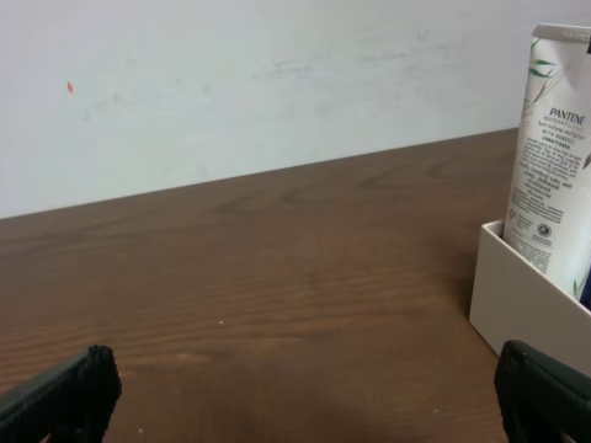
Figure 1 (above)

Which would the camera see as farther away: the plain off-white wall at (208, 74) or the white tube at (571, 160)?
the plain off-white wall
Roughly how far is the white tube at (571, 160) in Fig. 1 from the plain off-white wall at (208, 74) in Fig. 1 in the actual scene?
roughly 44.9 centimetres
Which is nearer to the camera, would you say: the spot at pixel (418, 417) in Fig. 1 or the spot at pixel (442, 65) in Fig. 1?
the spot at pixel (418, 417) in Fig. 1
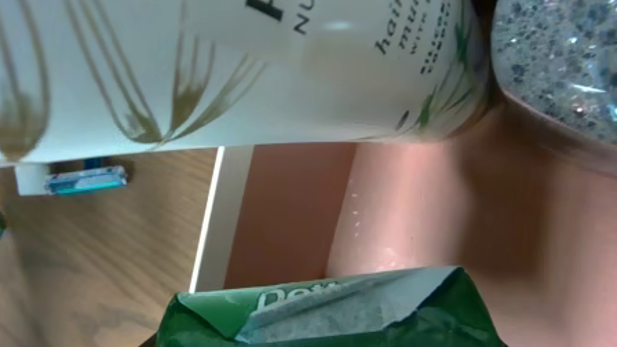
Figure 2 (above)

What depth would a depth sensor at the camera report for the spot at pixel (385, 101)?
roughly 8.2 centimetres
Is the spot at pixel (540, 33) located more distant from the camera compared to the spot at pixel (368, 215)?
nope
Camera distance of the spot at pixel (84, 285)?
roughly 27.7 centimetres
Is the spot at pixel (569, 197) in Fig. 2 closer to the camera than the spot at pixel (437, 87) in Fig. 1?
yep
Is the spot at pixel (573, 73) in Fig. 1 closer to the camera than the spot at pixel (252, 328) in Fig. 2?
nope
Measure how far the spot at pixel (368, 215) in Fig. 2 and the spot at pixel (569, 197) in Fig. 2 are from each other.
roughly 7.7 centimetres
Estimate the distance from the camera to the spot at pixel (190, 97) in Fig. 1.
roughly 54.4 centimetres
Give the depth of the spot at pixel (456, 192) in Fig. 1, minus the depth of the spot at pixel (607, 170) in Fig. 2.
34.6 centimetres
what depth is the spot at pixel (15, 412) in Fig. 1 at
roughly 6.3 centimetres
